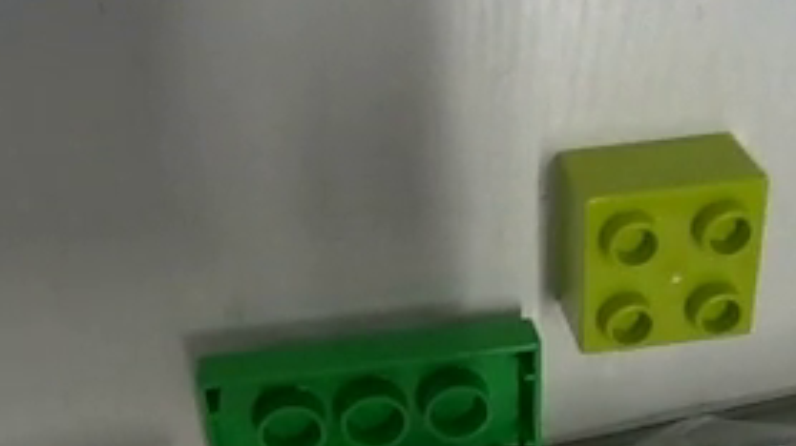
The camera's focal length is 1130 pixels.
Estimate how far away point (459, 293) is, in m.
0.213
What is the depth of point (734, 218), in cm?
18.8
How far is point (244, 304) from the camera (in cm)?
21.0
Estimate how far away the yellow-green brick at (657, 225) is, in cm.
19.8
